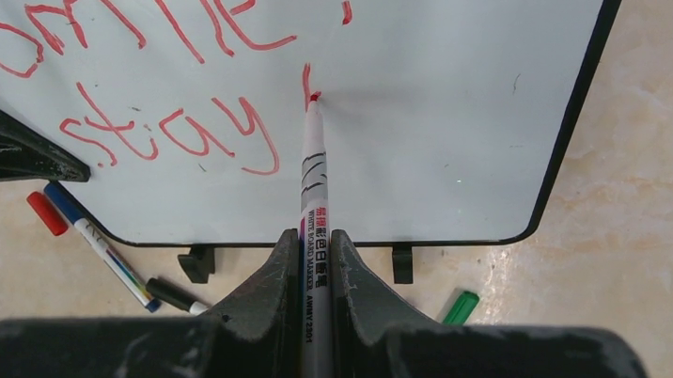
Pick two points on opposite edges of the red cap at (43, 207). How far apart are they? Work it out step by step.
Physical span ≈ 4.4 cm
Opposite edges: (31, 193), (63, 232)
Span in the image = sqrt((63 - 31)^2 + (232 - 193)^2) = 50 px
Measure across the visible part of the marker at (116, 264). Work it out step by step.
Physical span ≈ 14.2 cm
Opposite edges: (47, 185), (156, 309)
Span in the image = sqrt((156 - 47)^2 + (309 - 185)^2) = 165 px
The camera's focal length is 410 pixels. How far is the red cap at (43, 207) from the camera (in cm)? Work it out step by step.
Depth = focal length * physical span / span in the image = 410 * 4.4 / 50 = 36.1 cm
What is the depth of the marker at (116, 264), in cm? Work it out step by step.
Depth = focal length * physical span / span in the image = 410 * 14.2 / 165 = 35.3 cm
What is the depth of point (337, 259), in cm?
10.8
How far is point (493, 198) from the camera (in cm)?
22.0
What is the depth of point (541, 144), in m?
0.186
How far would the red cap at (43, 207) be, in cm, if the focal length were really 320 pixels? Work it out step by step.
Depth = focal length * physical span / span in the image = 320 * 4.4 / 50 = 28.2 cm
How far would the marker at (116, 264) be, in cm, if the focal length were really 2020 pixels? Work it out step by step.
Depth = focal length * physical span / span in the image = 2020 * 14.2 / 165 = 173.8 cm
